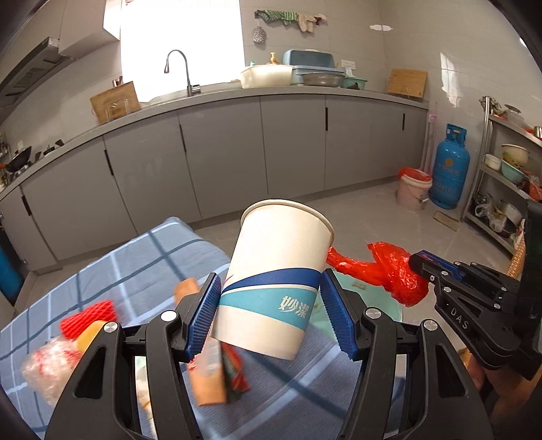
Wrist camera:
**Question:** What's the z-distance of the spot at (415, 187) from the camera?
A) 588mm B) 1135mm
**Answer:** B

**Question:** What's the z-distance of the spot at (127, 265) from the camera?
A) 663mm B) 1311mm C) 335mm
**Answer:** C

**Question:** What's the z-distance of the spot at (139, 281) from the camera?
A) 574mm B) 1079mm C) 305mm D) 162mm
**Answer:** C

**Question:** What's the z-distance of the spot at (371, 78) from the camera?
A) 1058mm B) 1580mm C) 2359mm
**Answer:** B

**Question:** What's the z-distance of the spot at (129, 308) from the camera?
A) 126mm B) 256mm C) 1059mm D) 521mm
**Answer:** B

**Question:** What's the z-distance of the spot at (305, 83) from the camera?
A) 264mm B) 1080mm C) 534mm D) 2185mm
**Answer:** B

